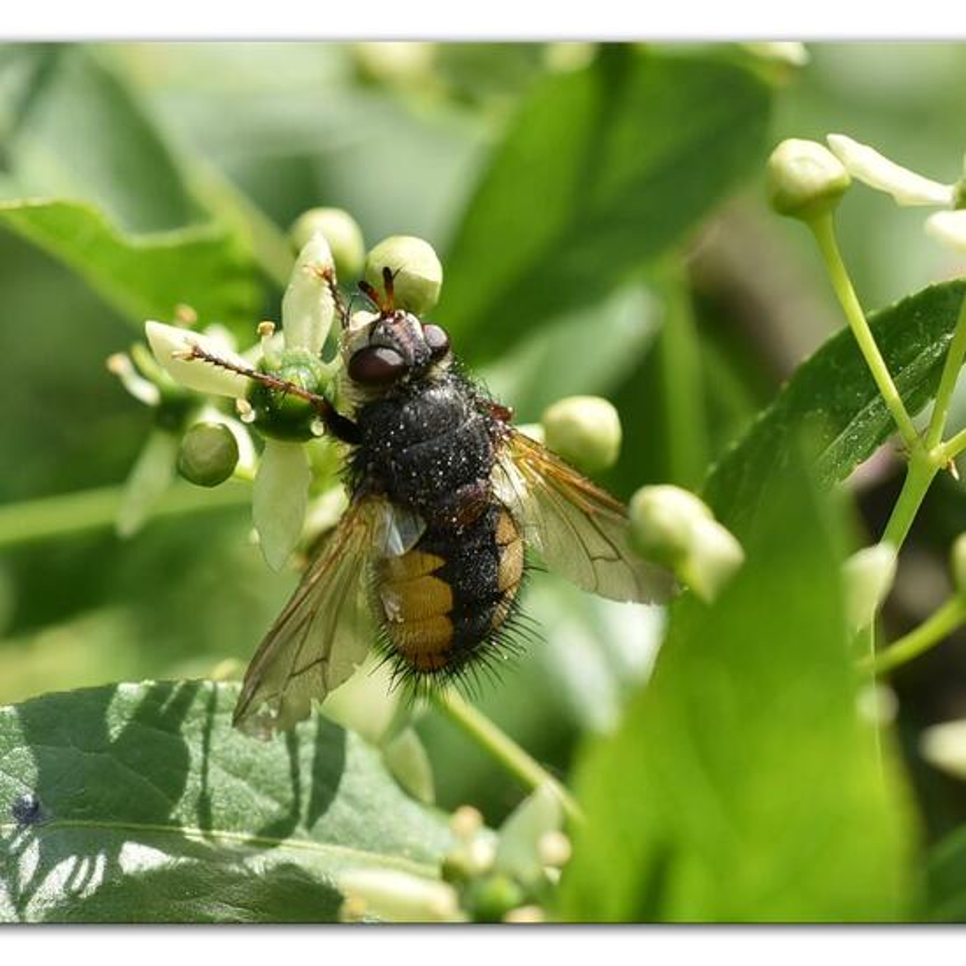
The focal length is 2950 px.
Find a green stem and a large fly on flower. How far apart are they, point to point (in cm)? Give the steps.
Green stem: at (861, 327), depth ≈ 9.4 cm
Large fly on flower: at (427, 522), depth ≈ 9.7 cm
Gap in the image plane ≈ 1.5 cm
Depth gap = 9.7 - 9.4 = 0.3 cm
Distance = sqrt(gap in the image plane^2 + depth gap^2) = sqrt(1.5^2 + 0.3^2) = 1.5 cm
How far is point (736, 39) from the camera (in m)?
0.120
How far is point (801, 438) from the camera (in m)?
0.096
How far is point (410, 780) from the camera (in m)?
0.103
